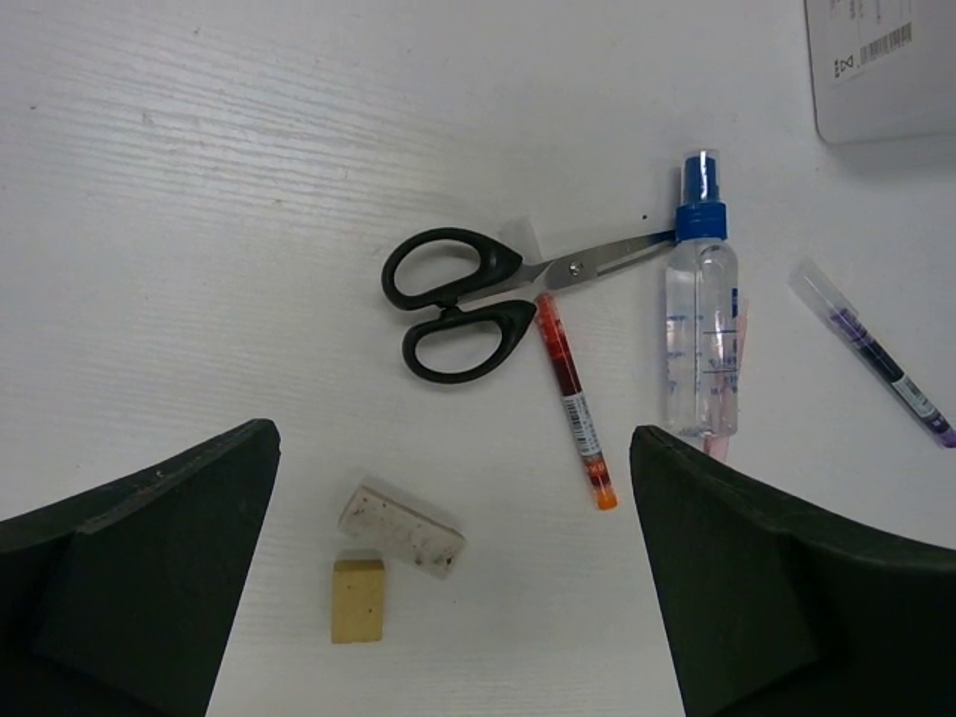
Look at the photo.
<question>For the purple-inked pen @ (811, 284) to be deleted by the crop, which half of the frame should be trimmed off, right or left?</question>
<answer>right</answer>
<question>After rotating this photo by 180 degrees, is the scissors @ (502, 272) to the left or right of the purple-inked pen @ (811, 284)?</question>
<answer>right</answer>
